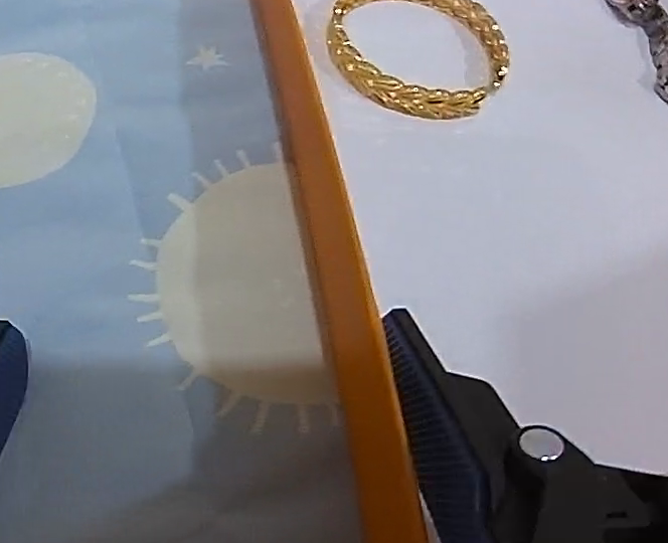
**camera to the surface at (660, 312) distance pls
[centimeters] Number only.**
15.6

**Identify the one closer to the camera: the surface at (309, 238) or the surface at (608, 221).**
surface at (309, 238)

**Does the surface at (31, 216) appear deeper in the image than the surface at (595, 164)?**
nope

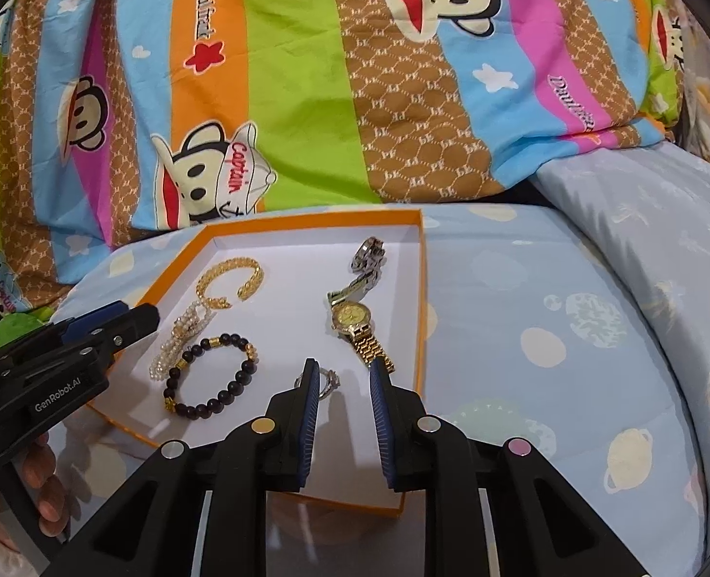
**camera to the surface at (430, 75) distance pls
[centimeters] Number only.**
31.5

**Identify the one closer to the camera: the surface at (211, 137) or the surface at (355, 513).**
surface at (355, 513)

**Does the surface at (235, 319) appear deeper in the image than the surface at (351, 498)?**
yep

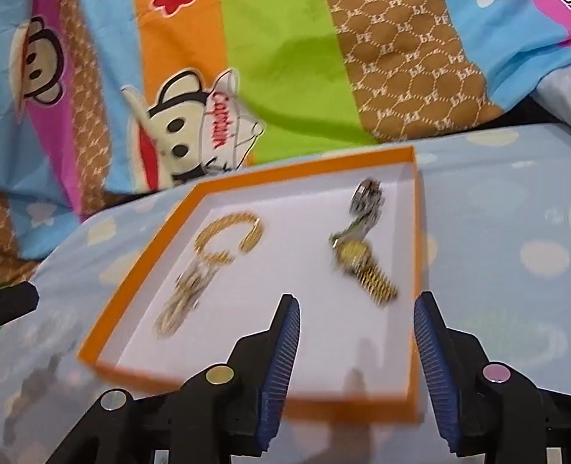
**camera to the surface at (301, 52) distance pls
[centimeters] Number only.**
41.1

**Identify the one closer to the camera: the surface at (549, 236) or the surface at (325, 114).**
surface at (549, 236)

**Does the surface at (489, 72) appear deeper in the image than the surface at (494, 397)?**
yep

